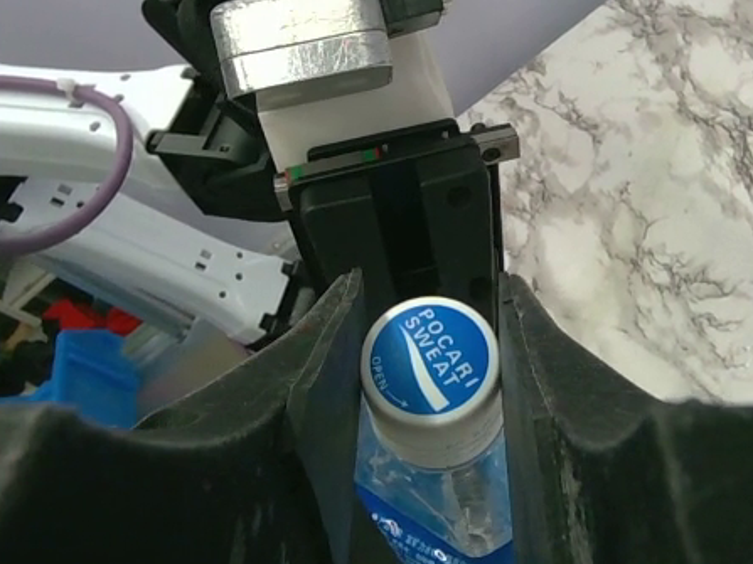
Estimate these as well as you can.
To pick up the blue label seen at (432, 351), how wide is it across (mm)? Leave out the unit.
23
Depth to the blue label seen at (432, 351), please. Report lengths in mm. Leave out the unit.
135
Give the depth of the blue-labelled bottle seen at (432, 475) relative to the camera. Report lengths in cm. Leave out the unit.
14.5
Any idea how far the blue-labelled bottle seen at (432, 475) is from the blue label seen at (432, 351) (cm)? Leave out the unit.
3.2
